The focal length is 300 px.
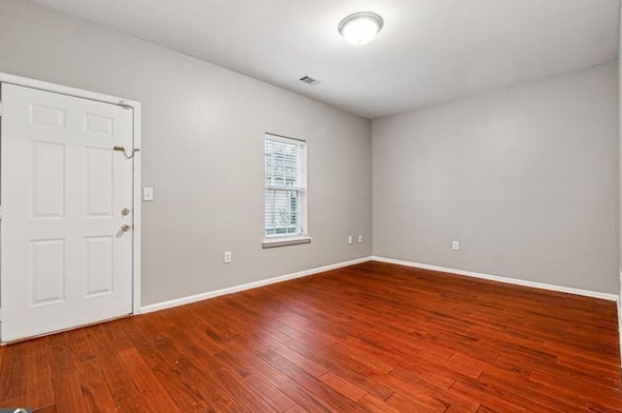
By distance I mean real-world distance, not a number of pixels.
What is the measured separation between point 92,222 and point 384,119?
4.71 meters

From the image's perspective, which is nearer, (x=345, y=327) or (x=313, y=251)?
(x=345, y=327)

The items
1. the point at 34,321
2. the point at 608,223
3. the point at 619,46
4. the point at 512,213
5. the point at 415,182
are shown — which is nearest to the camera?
the point at 34,321

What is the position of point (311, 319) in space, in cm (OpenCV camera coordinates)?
(0, 104, 273)

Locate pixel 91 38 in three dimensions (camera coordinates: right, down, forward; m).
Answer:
(-1.93, -1.48, 2.54)

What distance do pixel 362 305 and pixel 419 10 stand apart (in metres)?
2.75

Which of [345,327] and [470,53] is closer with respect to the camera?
[345,327]

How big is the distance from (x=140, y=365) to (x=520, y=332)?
291 centimetres

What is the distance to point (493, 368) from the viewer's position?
194 centimetres

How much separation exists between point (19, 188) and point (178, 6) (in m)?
1.89

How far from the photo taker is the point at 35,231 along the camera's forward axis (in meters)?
2.28

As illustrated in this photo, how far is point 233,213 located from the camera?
3.55m

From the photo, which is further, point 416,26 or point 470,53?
point 470,53

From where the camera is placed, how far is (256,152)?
3783mm

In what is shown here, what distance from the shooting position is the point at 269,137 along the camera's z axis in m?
3.99

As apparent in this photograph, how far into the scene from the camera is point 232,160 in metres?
3.53

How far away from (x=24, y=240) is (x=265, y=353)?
80.7 inches

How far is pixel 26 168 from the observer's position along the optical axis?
2.24 m

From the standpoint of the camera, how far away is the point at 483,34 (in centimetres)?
277

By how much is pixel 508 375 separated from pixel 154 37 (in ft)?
12.9

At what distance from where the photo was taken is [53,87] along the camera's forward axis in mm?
2345

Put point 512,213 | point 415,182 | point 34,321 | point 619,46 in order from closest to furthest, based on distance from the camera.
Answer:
point 34,321, point 619,46, point 512,213, point 415,182

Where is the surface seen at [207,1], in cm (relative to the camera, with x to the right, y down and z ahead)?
(-82, -162, 231)
